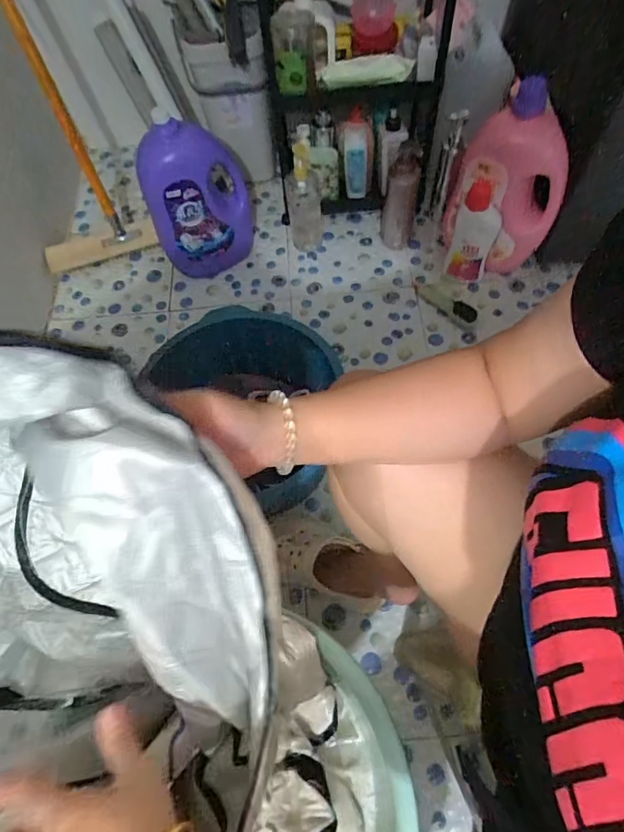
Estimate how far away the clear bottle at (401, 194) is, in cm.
108.6
